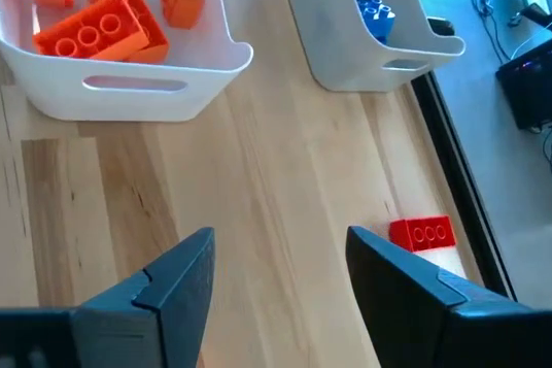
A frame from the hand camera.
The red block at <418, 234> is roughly 2.9 centimeters across.
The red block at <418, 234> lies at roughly 31.2 centimeters from the camera.
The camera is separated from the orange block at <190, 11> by 25.9 centimeters.
